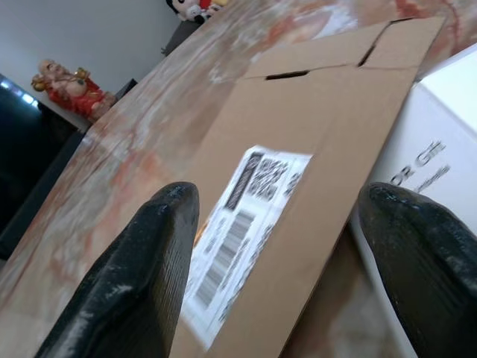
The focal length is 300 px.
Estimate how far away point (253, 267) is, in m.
0.144
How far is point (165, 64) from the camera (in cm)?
66.7
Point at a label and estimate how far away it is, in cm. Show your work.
Location: (246, 217)
Edge pixels: (187, 325), (279, 150)
Apparent size = √((279 - 187)² + (325 - 150)²) = 198 px
True size ≈ 10.4 cm
Depth = focal length × true size / apparent size = 300 × 10.4 / 198 = 15.8 cm
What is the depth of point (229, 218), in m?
0.173
